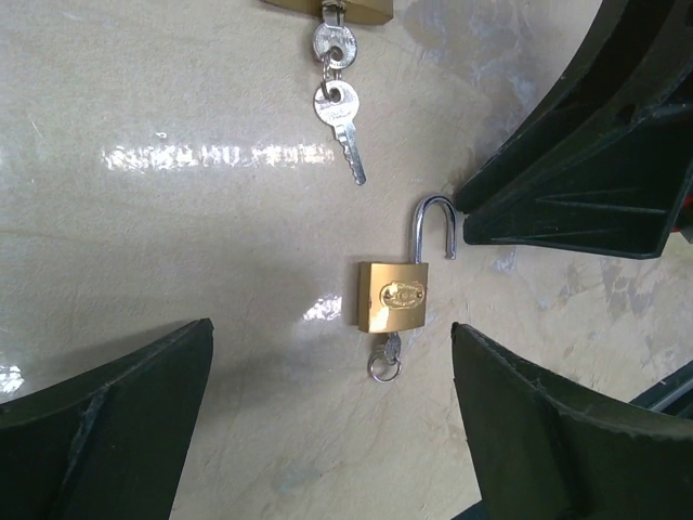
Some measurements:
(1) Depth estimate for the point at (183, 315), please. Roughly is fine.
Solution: The point at (183, 315) sits about 15 centimetres away.
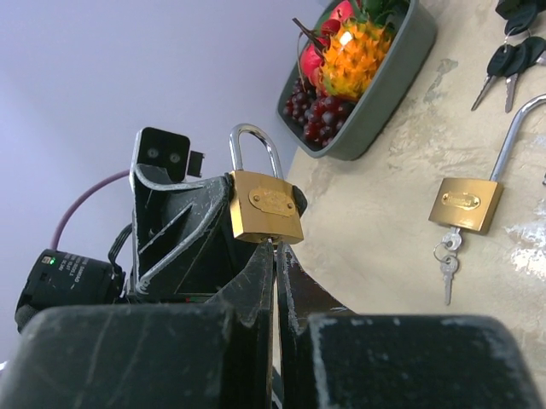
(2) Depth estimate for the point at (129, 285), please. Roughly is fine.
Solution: The point at (129, 285) sits about 19 centimetres away.
